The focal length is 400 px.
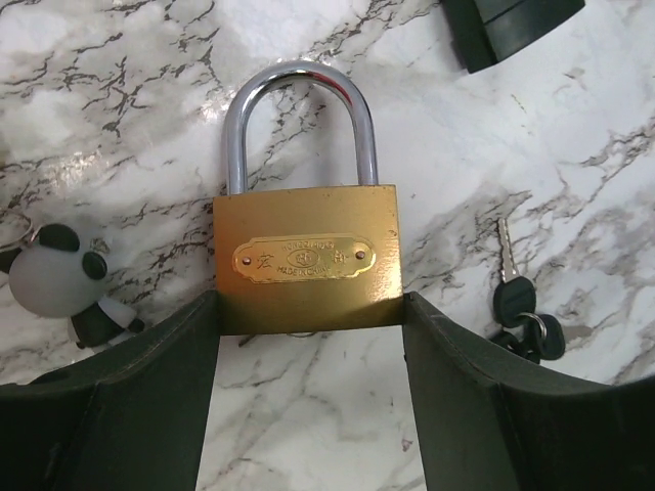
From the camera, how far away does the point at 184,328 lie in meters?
0.106

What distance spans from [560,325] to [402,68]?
0.176m

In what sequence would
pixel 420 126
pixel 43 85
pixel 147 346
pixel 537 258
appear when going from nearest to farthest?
pixel 147 346 < pixel 43 85 < pixel 420 126 < pixel 537 258

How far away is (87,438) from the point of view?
0.063m

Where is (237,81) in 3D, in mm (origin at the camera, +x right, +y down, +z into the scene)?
(-35, -65, 152)

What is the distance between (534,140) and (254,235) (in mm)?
162

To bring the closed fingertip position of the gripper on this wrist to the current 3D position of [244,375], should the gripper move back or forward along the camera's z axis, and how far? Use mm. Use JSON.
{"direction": "forward", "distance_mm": 29}

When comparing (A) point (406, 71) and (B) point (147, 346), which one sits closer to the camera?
(B) point (147, 346)

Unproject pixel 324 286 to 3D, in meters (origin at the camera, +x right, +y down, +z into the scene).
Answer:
(-0.002, 0.013, 0.139)

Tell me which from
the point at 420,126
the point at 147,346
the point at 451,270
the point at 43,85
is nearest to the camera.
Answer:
the point at 147,346

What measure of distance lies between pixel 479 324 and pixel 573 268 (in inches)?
2.93

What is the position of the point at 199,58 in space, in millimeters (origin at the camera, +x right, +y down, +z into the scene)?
(-48, -70, 146)

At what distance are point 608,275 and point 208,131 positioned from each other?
256mm

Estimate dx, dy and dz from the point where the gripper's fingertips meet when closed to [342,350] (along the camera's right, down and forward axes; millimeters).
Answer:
(12, 30, 45)

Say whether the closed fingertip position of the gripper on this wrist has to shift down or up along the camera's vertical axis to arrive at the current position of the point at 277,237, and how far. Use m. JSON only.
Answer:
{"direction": "up", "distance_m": 0.023}

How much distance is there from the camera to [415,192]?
19.1cm

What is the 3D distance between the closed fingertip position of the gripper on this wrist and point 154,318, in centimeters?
6.5

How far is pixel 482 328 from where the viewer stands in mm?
225

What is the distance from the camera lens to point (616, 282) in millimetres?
260

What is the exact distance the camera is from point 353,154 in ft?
0.576

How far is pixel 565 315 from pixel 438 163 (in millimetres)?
138

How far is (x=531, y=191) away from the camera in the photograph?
0.218 metres

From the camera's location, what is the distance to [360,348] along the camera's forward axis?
0.198 m

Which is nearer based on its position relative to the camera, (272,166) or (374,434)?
(272,166)

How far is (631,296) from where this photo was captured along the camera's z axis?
270mm

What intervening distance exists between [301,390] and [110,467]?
0.125 meters

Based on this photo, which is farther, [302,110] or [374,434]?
[374,434]
